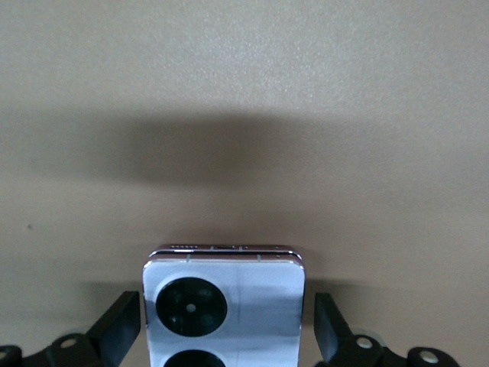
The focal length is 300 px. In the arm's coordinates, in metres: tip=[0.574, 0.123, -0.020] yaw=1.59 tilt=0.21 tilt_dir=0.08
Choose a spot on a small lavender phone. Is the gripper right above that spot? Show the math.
Small lavender phone: pixel (229, 298)
Spot straight below the gripper: (228, 298)
Offset right in the image: about 0.002 m
Offset up in the image: about 0.019 m
Image right, in the arm's axes = (cos(yaw), sin(yaw)) = (cos(1.59), sin(1.59)) = (-0.019, 1.000)
Image up, in the arm's axes = (-sin(yaw), cos(yaw)) = (-1.000, -0.019)
Move = offset right * image right + offset up * image up = 0.002 * (-0.019, 1.000) + 0.019 * (-1.000, -0.019) = (-0.019, 0.002) m
Goal = tip + move = (0.574, 0.123) + (-0.019, 0.002) = (0.555, 0.125) m
Distance to move = sqrt((-0.019)^2 + 0.002^2) = 0.019 m
Lined up (within 0.02 m)? 0.019 < 0.02, so yes
